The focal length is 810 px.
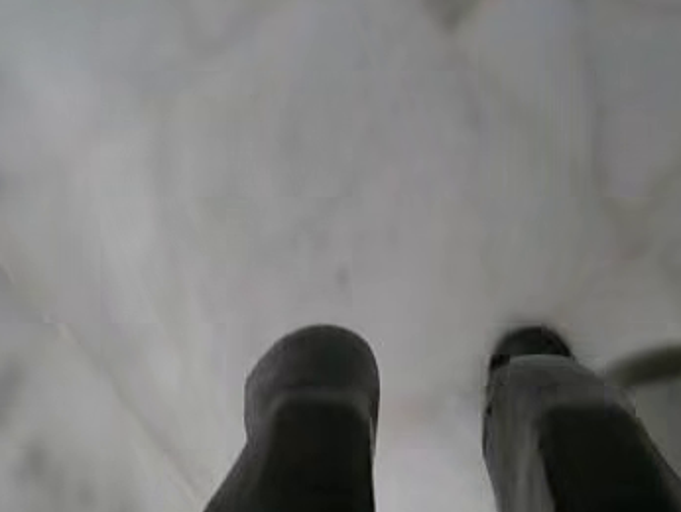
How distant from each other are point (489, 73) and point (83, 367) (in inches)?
15.81

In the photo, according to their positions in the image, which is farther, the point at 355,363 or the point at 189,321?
the point at 189,321

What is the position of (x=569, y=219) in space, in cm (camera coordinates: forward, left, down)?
(62.4, -18.0, -2.8)

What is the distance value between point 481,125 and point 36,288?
0.381m

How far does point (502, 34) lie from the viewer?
2.043 feet

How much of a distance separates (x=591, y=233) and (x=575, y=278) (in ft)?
0.123

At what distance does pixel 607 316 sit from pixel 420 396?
0.161m

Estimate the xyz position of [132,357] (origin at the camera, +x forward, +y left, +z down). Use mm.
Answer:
(654, 169, 83)

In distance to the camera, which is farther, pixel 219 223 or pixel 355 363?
pixel 219 223

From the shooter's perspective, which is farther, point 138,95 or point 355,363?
point 138,95

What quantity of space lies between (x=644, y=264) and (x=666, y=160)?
0.083 metres

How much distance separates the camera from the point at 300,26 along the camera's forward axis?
2.070ft

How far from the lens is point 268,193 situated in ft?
2.100

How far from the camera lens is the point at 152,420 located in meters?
0.655

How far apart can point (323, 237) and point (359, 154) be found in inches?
2.79

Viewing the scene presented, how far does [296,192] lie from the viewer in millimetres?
638

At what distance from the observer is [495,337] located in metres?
0.631

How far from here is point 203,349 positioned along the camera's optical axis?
65.2 centimetres

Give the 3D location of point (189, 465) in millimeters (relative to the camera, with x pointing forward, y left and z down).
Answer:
(654, 124, 173)

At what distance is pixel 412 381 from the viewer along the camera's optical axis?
2.090 feet

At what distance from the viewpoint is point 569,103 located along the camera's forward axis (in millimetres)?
621
